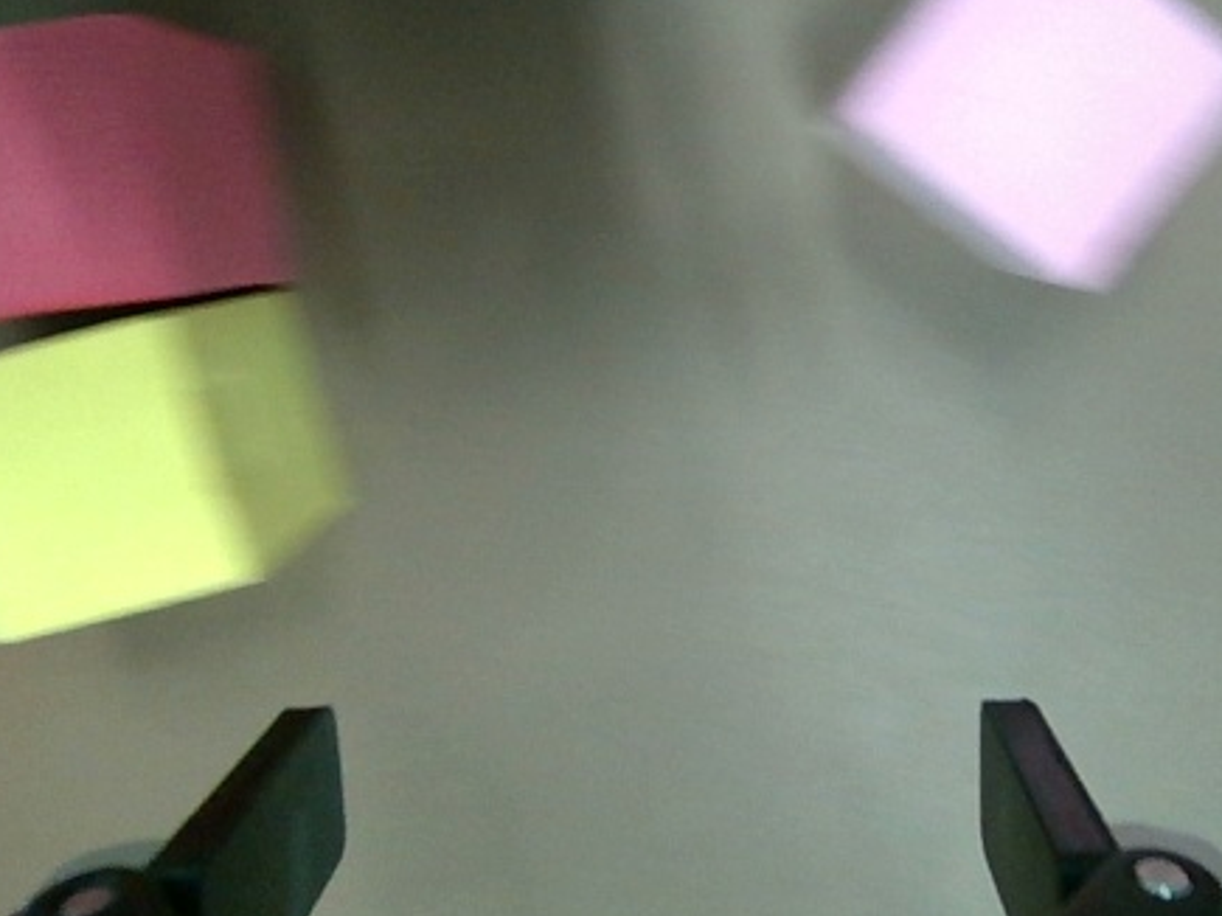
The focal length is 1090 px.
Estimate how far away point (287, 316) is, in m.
0.29
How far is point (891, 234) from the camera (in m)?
0.29
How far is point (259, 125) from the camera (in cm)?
28.4
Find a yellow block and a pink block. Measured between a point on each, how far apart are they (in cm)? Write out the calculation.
Yellow block: pixel (125, 467), depth ~ 22.8 cm
Pink block: pixel (82, 164), depth ~ 22.5 cm
Offset across the image ~ 6.4 cm
Depth offset = 22.8 - 22.5 = 0.3 cm
Total distance = sqrt(offset across the image**2 + depth offset**2) = sqrt(6.4**2 + 0.3**2) = 6.4 cm
